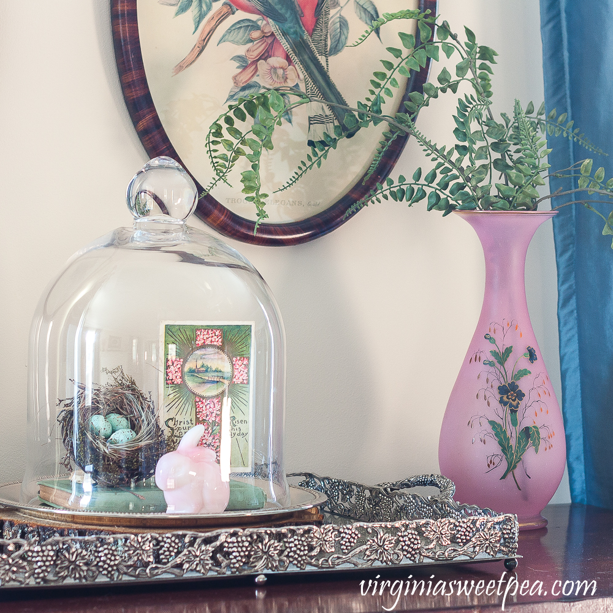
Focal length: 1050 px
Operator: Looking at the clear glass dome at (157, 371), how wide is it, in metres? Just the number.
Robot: 0.233
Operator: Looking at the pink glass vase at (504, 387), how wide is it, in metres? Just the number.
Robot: 0.106
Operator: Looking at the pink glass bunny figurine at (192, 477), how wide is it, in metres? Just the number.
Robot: 0.066
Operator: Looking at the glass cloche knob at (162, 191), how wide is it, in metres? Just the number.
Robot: 0.066
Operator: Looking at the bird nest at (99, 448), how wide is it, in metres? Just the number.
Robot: 0.098
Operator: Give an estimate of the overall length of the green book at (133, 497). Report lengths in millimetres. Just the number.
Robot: 196
